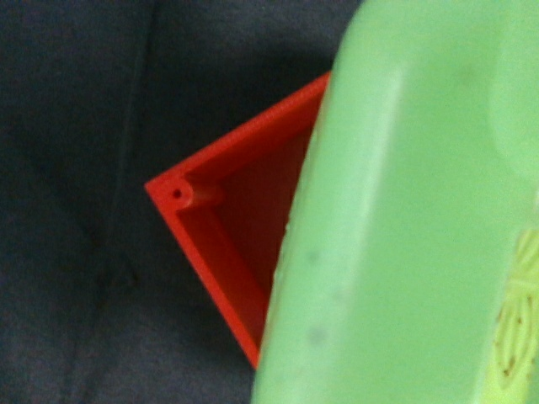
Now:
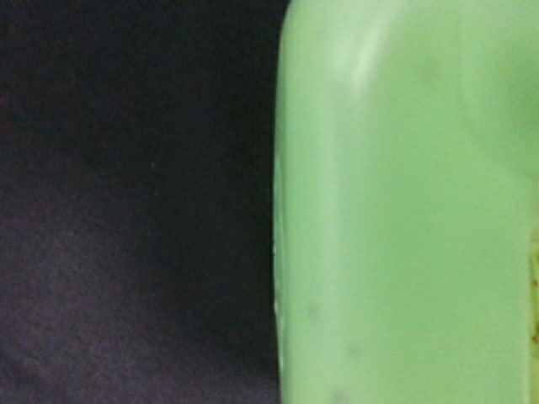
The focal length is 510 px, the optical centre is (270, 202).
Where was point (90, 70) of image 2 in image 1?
out of view
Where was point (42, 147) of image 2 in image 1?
out of view
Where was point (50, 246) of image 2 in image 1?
out of view
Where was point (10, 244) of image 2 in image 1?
out of view
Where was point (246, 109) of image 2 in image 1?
out of view
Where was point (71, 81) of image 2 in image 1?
out of view
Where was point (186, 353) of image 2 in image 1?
out of view
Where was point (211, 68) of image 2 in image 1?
out of view
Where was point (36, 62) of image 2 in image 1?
out of view
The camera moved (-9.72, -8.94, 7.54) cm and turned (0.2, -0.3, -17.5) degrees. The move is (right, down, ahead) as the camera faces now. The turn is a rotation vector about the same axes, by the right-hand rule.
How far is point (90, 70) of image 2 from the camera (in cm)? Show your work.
In image 1: out of view, so can't triangulate
Depth ≈ 14.9 cm
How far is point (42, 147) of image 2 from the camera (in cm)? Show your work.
In image 1: out of view, so can't triangulate
Depth ≈ 14.9 cm
